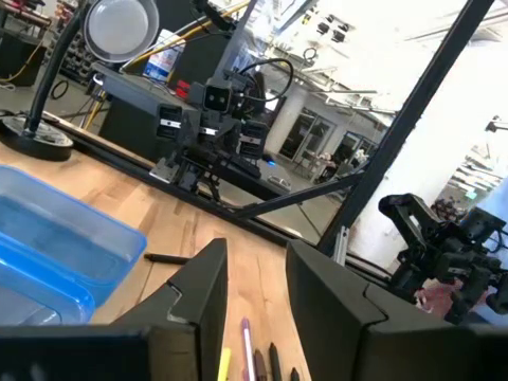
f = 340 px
Q1. Compute the distance between the fingertips and the pink pen at pixel 248,349.
1) 27.6 cm 2) 58.3 cm
A1. 1)

